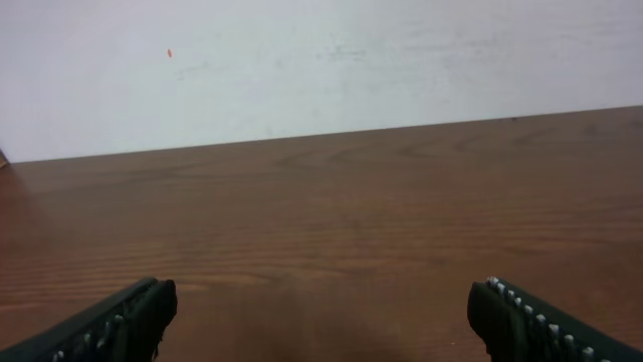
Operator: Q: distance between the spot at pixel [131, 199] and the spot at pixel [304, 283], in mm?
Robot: Straight line: 304 mm.
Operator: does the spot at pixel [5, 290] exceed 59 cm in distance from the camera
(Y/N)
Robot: N
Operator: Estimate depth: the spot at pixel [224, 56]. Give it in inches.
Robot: It's 20.8 in away.
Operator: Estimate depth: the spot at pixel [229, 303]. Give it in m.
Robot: About 0.298 m.
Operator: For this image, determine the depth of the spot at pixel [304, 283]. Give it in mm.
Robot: It's roughly 312 mm from the lens.
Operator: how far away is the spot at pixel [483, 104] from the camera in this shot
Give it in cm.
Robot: Approximately 60.5 cm.
